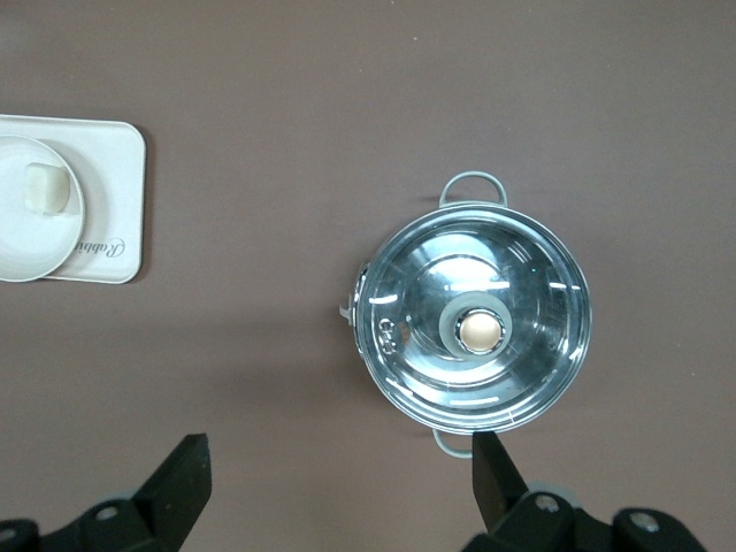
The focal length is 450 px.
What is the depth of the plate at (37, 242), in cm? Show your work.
Real size ≈ 18.4 cm
Edges: (42, 143), (42, 276)
Size in the image = 276 - 143 = 133 px
Distance from the camera = focal length × real size / size in the image = 450 × 18.4 / 133 = 62.3 cm
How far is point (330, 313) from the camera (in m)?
0.603
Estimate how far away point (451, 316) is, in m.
0.431
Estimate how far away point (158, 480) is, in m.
0.119
